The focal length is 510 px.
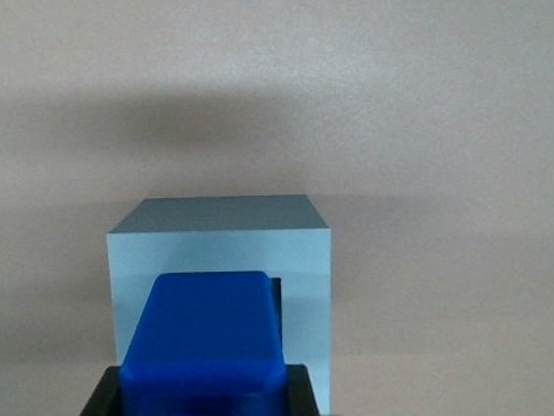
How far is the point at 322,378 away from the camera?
22.2 centimetres

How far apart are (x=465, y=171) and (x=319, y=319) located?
13.2 centimetres

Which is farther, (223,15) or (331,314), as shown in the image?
(331,314)

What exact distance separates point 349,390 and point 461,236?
0.11 meters

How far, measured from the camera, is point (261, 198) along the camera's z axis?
273 millimetres

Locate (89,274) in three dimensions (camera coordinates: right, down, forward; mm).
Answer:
(-108, 39, 285)

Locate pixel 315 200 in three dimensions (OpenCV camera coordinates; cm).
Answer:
(2.1, -0.4, 28.6)

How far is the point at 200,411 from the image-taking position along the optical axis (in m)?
0.14

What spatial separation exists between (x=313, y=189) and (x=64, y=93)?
14.5 centimetres

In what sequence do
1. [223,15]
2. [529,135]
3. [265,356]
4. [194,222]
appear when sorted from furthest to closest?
[529,135] → [223,15] → [194,222] → [265,356]

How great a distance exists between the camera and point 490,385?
0.32m

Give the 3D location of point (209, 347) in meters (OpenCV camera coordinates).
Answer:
(-0.020, 0.041, 0.147)

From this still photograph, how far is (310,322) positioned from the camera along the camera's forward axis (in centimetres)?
21.6

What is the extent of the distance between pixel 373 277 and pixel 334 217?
4.3cm

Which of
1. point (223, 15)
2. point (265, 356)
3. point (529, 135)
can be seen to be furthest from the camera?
point (529, 135)

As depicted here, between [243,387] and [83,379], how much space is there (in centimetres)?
20.1

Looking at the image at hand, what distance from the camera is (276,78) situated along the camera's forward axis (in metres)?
0.27

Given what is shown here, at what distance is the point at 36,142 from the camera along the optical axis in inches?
10.58

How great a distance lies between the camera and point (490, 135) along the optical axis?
286 mm

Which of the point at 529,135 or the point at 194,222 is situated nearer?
the point at 194,222

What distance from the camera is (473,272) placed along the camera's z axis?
0.30m

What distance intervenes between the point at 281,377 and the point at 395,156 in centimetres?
17.6

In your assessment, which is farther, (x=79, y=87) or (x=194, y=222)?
(x=79, y=87)
